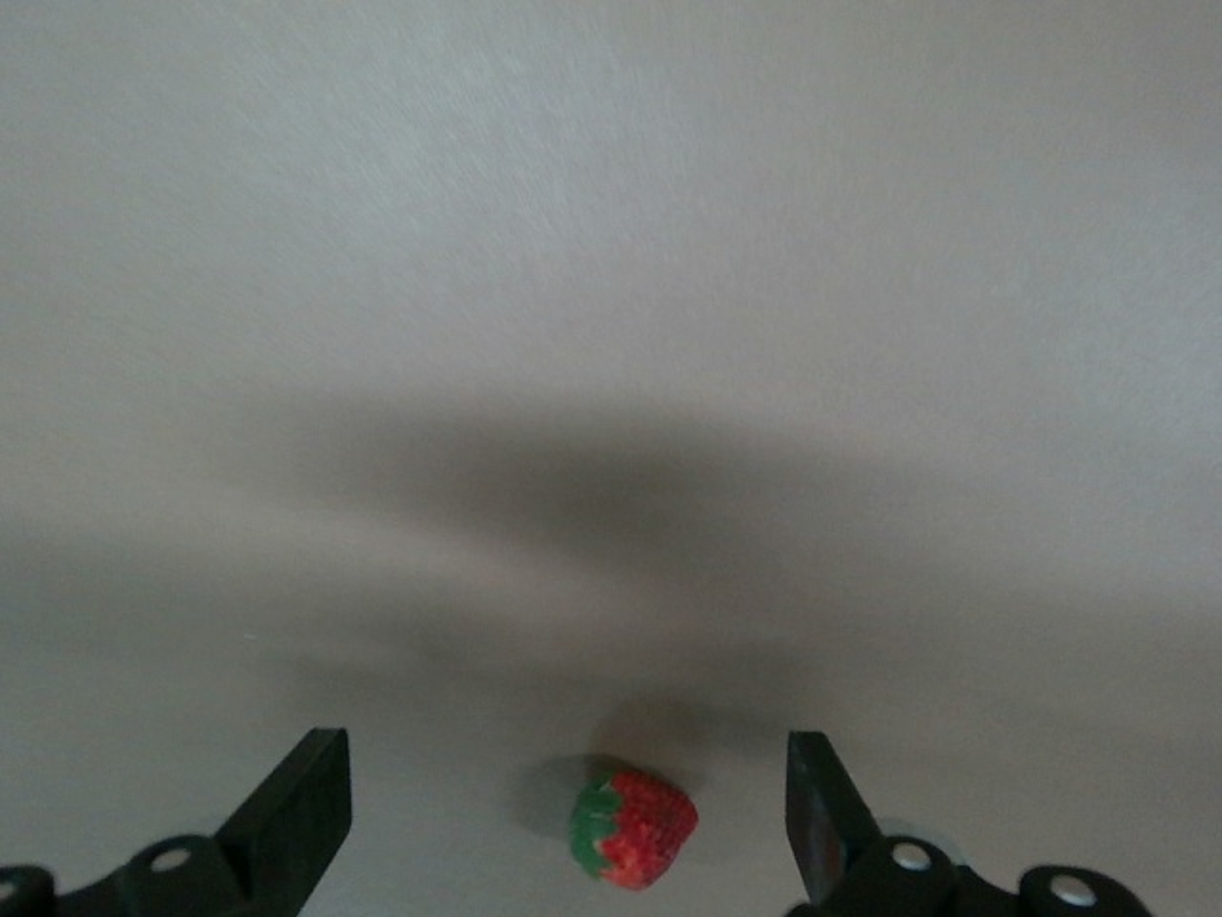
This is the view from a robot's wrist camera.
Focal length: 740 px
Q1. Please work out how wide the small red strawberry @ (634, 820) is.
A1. 3.3 cm

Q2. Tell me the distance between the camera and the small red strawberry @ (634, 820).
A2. 21.2 cm

